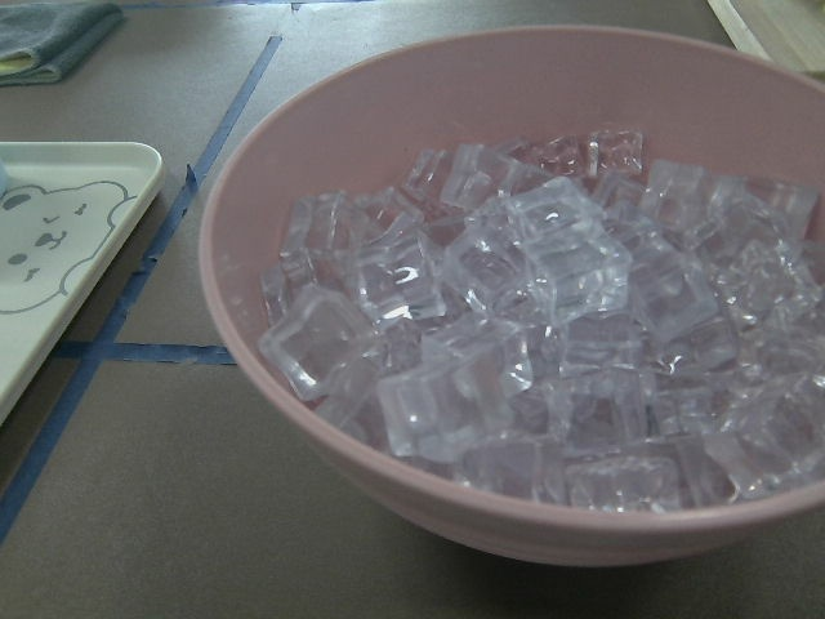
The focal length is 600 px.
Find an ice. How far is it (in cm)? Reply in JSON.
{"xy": [325, 332], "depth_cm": 16.5}
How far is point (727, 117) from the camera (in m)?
0.218
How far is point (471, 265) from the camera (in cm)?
19.1
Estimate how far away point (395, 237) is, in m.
0.204
